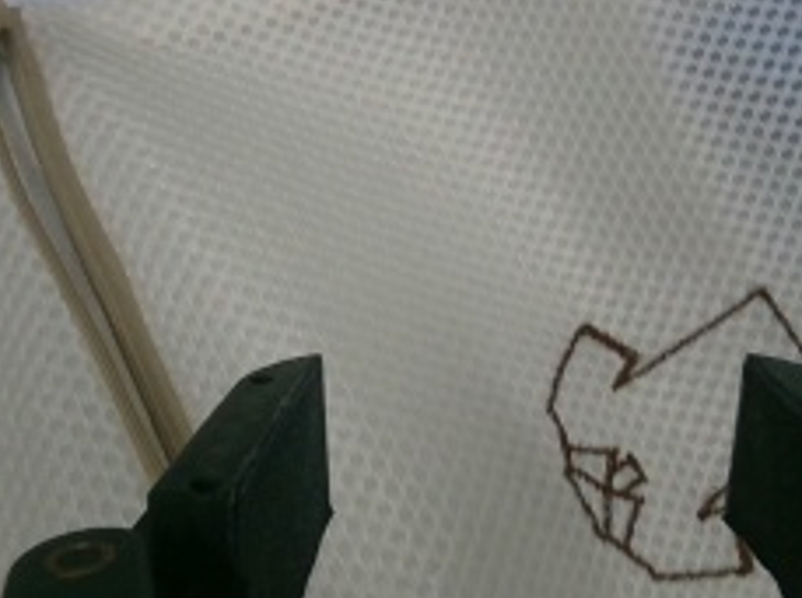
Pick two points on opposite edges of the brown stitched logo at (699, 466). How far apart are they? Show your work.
True span ≈ 5.0 cm
Edge pixels: (674, 344), (721, 574)
Span in pixels = √((721 − 674)² + (574 − 344)²) = 235 px
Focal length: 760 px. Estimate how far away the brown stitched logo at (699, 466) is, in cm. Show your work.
Distance from the camera = focal length × true span ÷ span in pixels = 760 × 5.0 ÷ 235 = 16.2 cm
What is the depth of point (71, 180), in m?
0.156
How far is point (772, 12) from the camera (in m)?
0.170
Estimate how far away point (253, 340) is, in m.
0.154
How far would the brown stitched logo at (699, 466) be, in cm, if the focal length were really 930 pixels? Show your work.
Distance from the camera = focal length × true span ÷ span in pixels = 930 × 5.0 ÷ 235 = 19.8 cm
